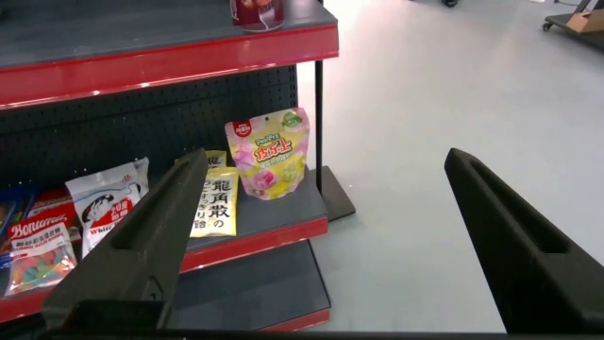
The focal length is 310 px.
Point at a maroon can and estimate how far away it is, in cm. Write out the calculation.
Position in the image: (257, 13)
Edge pixels: (232, 16), (283, 16)
Size in pixels = 283 - 232 = 51 px
Physical size: about 6.1 cm
Distance = focal length * physical size / size in pixels = 310 * 6.1 / 51 = 37.1 cm
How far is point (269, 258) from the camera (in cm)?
106.8
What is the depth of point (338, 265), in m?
1.17
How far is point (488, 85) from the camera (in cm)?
201.0
